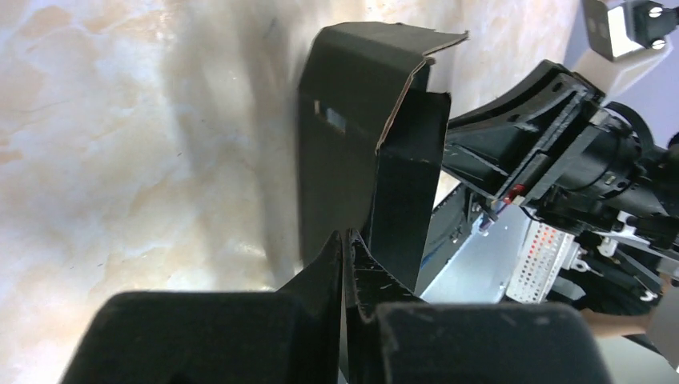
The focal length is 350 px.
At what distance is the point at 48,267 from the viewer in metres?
0.132

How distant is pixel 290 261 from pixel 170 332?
0.692 ft

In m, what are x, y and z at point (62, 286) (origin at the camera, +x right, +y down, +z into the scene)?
(-0.114, 0.038, 0.138)

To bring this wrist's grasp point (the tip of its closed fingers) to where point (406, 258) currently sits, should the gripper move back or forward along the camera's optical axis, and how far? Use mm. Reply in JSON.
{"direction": "forward", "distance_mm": 28}

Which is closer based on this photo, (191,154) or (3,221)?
(3,221)

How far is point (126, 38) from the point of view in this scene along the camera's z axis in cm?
12.5

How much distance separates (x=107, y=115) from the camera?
129mm

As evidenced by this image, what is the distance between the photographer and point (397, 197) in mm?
160

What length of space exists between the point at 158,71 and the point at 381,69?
91 millimetres

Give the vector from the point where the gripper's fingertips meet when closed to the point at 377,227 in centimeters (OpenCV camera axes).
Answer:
(1.5, -0.2, 1.6)

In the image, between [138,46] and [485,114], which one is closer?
[138,46]

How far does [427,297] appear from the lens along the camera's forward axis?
1.564ft

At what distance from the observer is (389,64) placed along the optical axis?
14.6cm

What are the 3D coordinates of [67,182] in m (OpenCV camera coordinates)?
(-0.103, -0.004, 0.127)

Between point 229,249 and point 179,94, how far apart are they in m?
0.089

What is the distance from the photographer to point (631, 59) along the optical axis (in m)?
0.222

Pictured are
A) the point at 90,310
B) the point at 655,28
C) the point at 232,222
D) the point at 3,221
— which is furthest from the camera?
the point at 655,28

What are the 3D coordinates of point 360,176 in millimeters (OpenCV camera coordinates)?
(7, -7, 161)

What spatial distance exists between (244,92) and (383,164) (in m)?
0.077

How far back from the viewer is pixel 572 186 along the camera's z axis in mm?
272

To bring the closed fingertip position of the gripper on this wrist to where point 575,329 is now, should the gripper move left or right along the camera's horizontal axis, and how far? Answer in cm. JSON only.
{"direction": "right", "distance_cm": 2.2}

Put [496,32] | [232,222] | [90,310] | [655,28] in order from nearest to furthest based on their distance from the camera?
[90,310]
[232,222]
[655,28]
[496,32]

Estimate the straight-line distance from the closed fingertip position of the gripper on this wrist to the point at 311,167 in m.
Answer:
0.062

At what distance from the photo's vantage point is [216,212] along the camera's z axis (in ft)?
0.592

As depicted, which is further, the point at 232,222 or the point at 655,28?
the point at 655,28

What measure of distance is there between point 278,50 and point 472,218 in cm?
38.9

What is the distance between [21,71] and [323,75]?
0.113 m
